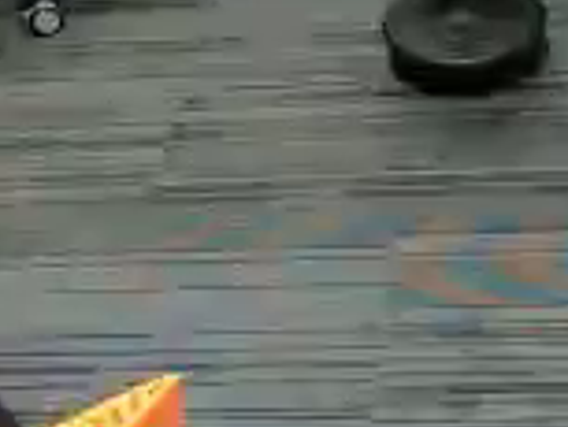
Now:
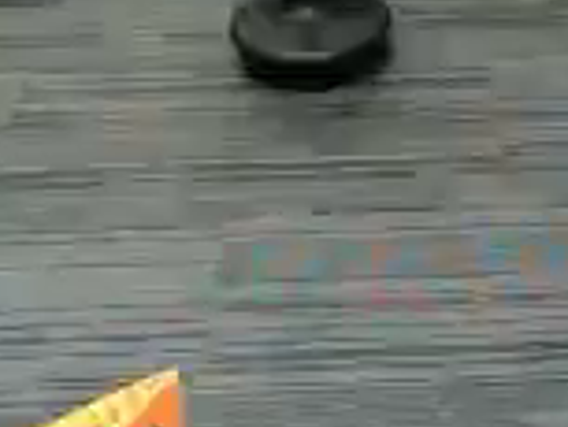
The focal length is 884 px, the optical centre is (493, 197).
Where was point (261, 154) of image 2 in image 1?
[420, 164]
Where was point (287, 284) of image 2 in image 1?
[454, 309]
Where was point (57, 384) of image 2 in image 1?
[223, 411]
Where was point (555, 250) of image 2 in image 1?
out of view
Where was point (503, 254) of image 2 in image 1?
out of view
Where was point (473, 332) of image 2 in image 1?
out of view
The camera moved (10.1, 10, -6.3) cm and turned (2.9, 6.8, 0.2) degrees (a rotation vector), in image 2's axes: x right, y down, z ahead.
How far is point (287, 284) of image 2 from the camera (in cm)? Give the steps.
Same point in image 1: (454, 309)
Lens distortion: small
With the camera's turn undone = (454, 309) rotated by (-2.9, -6.8, -0.2) degrees = (348, 357)
Parallax in y = 357 - 284 = 73 px
Pixels from centre = 357 - 197 = 160 px
Depth = (focal length * move down - pixels from centre * move ahead) / parallax = (884 * 10 - 160 * (-6.3)) / 73 = (8840 - (-1008)) / 73 = 9848 / 73 = 134.9 cm
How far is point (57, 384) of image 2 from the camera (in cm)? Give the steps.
Same point in image 1: (223, 411)
Lens distortion: small
With the camera's turn undone = (223, 411) rotated by (-2.9, -6.8, -0.2) degrees = (99, 471)
Parallax in y = 471 - 384 = 87 px
Pixels from centre = 471 - 197 = 274 px
Depth = (focal length * move down - pixels from centre * move ahead) / parallax = (884 * 10 - 274 * (-6.3)) / 87 = (8840 - (-1726.2)) / 87 = 10566.2 / 87 = 121.5 cm
